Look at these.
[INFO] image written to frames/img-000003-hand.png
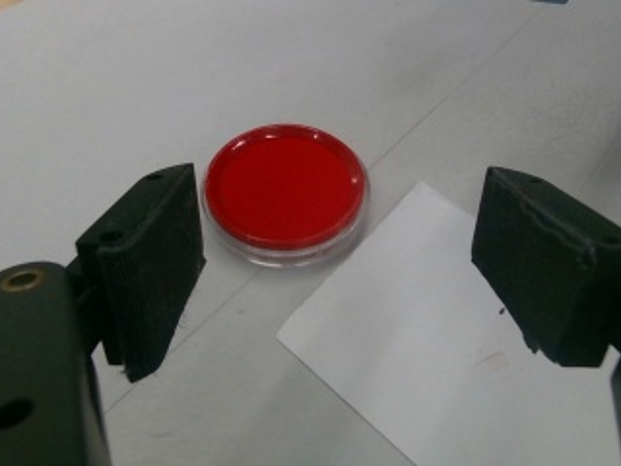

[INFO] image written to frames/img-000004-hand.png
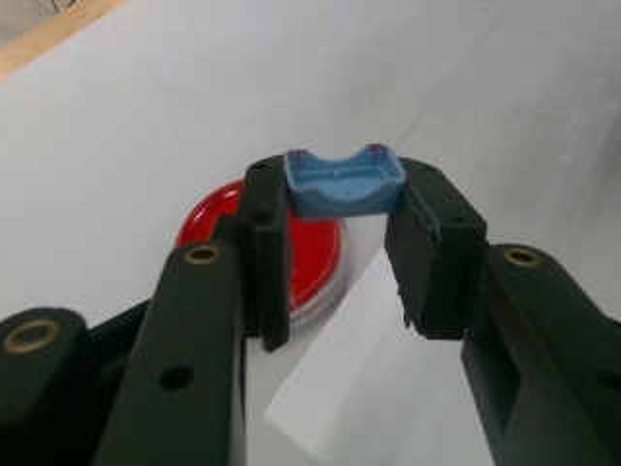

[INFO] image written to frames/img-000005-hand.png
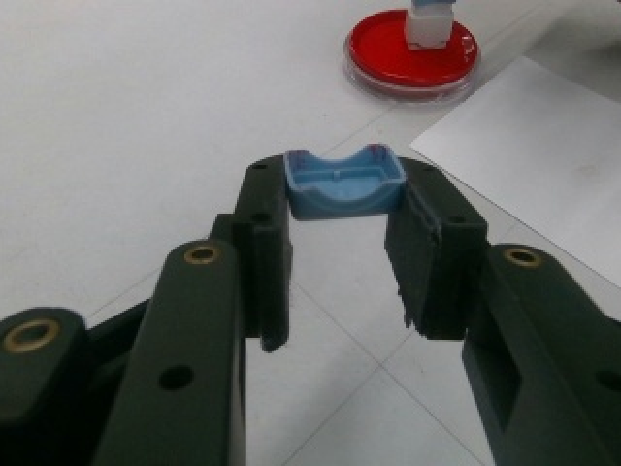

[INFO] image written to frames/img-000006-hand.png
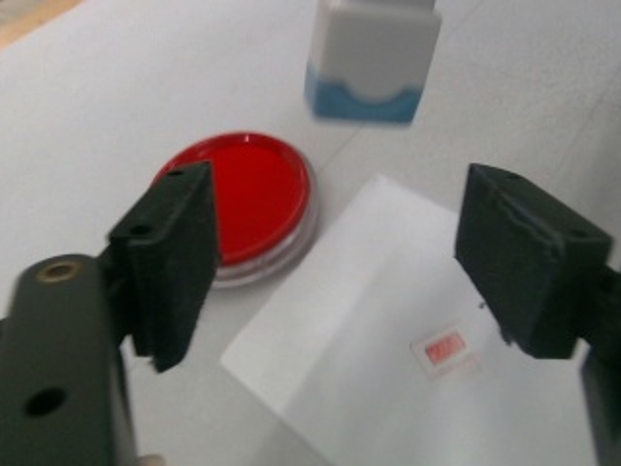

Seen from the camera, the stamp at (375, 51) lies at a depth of 0.089 m.
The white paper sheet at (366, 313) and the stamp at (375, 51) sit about 0.101 m from each other.
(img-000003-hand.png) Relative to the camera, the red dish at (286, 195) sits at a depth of 0.199 m.
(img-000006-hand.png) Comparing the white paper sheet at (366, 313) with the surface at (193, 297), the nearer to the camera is the surface at (193, 297).
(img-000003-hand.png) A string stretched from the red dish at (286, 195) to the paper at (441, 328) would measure 0.091 m.
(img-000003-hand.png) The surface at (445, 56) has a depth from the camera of 0.286 m.
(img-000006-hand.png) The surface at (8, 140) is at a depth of 0.260 m.
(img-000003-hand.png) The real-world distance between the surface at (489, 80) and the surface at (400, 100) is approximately 0.065 m.
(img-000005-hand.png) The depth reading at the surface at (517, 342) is 0.061 m.
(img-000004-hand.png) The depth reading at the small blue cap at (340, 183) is 0.085 m.
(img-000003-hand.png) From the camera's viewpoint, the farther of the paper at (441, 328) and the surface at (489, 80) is the surface at (489, 80).
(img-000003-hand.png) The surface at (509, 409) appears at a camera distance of 0.158 m.
